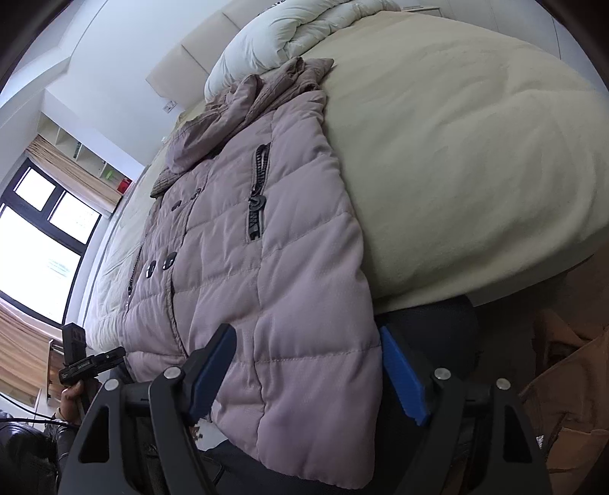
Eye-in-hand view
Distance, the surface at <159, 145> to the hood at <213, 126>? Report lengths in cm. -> approx. 237.6 centimetres
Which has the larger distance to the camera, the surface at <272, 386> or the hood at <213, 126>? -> the hood at <213, 126>
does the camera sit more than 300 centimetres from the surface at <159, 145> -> no
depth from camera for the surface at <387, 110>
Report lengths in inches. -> approx. 7.8 inches
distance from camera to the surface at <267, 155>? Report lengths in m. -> approx. 0.242 metres
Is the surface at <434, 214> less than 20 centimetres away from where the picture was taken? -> yes
